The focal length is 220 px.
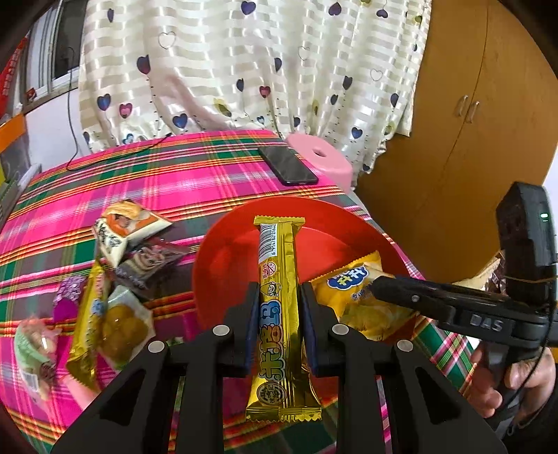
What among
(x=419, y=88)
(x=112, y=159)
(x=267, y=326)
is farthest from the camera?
(x=419, y=88)

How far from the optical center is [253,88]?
578 mm

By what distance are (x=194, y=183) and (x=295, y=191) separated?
0.580 ft

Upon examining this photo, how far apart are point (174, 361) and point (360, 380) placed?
0.213 feet

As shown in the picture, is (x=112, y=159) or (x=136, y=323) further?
(x=112, y=159)

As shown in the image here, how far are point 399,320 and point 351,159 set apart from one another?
2.793 ft

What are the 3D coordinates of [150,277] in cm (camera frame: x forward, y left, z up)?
(17.7, 12.1, -4.1)

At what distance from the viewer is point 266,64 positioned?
520mm

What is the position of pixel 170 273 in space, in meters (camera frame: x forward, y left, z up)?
(0.214, 0.118, -0.043)

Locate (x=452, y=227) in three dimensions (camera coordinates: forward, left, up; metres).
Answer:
(0.684, -0.739, 0.028)

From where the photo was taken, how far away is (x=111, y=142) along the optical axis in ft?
1.398

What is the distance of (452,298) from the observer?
3.66 inches

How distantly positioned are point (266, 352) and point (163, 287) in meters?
0.161

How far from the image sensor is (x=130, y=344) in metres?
0.139

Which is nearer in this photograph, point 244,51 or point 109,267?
point 109,267

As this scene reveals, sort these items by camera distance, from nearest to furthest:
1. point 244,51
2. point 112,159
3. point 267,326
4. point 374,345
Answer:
point 374,345 < point 267,326 < point 112,159 < point 244,51

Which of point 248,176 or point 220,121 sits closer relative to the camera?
point 248,176

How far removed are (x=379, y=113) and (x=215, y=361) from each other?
94.2cm

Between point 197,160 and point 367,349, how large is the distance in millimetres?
437

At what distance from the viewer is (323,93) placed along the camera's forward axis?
644 millimetres

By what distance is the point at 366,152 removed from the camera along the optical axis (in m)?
0.844

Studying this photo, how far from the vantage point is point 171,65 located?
36.3 cm

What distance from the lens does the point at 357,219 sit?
255mm
